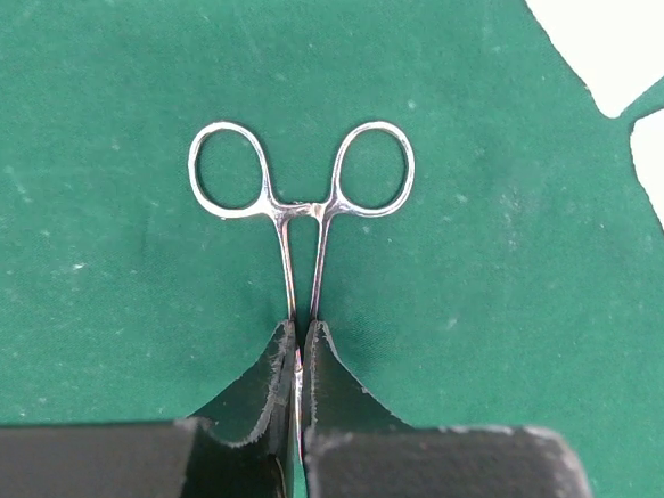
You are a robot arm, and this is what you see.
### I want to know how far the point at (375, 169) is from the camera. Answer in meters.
0.131 m.

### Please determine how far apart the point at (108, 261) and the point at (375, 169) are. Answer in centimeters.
8.9 cm.

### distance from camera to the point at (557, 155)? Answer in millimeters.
130 mm.

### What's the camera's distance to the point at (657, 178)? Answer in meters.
0.132 m.

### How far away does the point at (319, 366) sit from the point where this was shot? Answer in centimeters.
10.1 cm.

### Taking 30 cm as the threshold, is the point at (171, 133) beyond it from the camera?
No.

